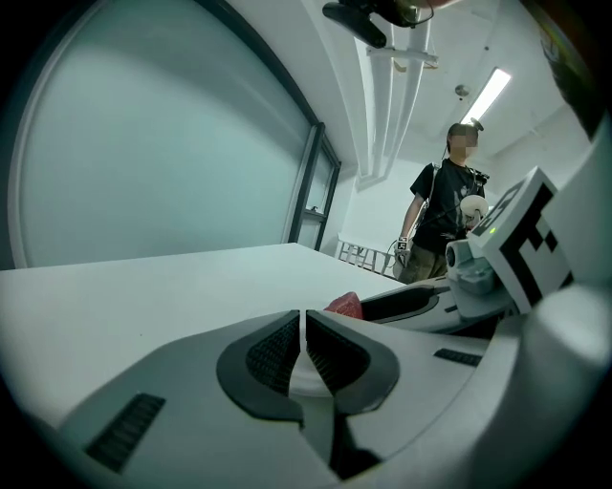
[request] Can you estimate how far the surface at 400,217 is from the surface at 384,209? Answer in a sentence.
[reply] Measured in 3D, the distance from the surface at 384,209 to the surface at 400,217 is 0.35 m.
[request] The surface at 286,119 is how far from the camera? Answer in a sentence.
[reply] The surface at 286,119 appears at a camera distance of 0.83 m.
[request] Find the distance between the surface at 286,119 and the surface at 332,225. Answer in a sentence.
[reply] A straight line from the surface at 286,119 to the surface at 332,225 would be 1.58 m long.
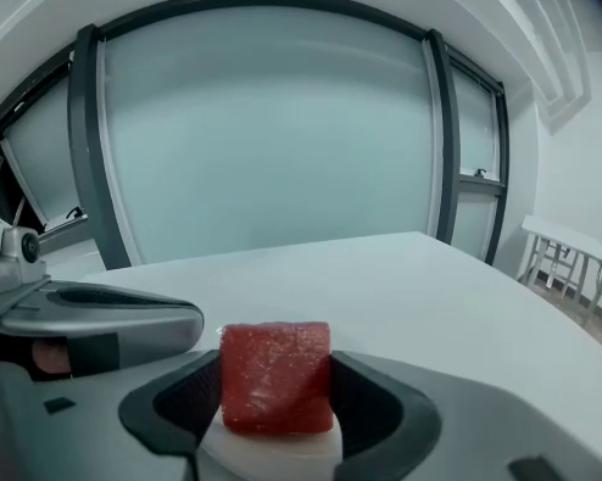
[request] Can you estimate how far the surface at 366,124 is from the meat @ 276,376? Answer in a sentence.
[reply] Measured in 3D, the distance from the meat @ 276,376 to the surface at 366,124 is 0.94 m.
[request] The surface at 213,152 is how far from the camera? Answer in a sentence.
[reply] The surface at 213,152 appears at a camera distance of 0.60 m.
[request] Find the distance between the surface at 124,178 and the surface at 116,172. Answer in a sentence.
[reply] A straight line from the surface at 124,178 to the surface at 116,172 would be 0.05 m long.
